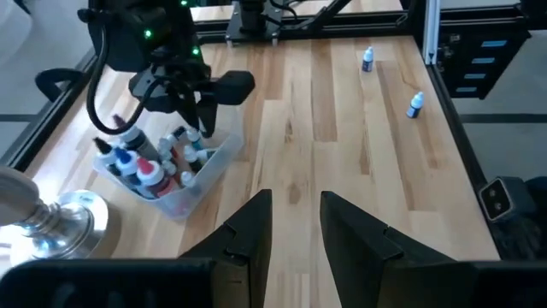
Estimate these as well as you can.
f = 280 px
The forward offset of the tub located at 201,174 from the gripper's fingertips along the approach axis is 268 mm.
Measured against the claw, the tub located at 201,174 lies left.
